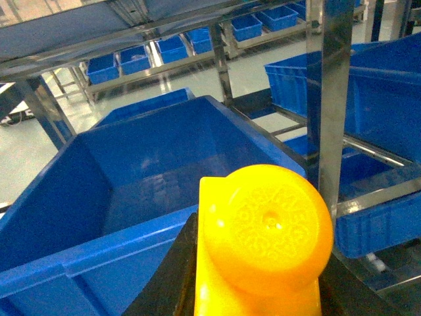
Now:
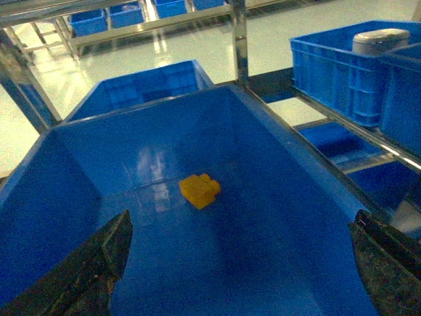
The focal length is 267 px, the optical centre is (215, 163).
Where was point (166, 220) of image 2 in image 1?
[162, 197]
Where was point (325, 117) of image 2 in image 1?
[298, 124]
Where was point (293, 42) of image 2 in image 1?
[266, 67]
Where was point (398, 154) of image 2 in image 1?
[345, 140]
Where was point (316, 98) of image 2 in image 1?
[288, 109]
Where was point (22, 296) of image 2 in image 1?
on the gripper
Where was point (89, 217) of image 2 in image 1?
[104, 200]
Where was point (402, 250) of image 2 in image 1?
on the gripper
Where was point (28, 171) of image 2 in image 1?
[64, 156]
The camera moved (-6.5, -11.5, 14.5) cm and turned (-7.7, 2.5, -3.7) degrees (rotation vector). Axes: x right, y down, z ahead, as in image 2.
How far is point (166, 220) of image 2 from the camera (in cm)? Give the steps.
Same point in image 1: (162, 197)
Lens distortion: small
Without the rotation = (162, 197) rotated by (7.7, -2.5, 3.7) degrees = (149, 157)
Shift in y = 157 - 220 = -63 px
Pixels from centre = 157 - 163 = -6 px
Depth = (focal length * move down - pixels from centre * move ahead) / shift = (267 * (-11.5) - (-6) * 14.5) / (-63) = (-3070.5 - (-87)) / (-63) = -2983.5 / (-63) = 47.4 cm
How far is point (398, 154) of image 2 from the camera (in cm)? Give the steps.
Same point in image 1: (345, 140)
Lens distortion: small
Without the rotation = (345, 140) rotated by (7.7, -2.5, 3.7) degrees = (335, 112)
Shift in x = 335 - 398 = -63 px
Pixels from centre = 335 - 215 = 120 px
Depth = (focal length * move right - pixels from centre * move ahead) / shift = (267 * (-6.5) - 120 * 14.5) / (-63) = (-1735.5 - 1740) / (-63) = -3475.5 / (-63) = 55.2 cm
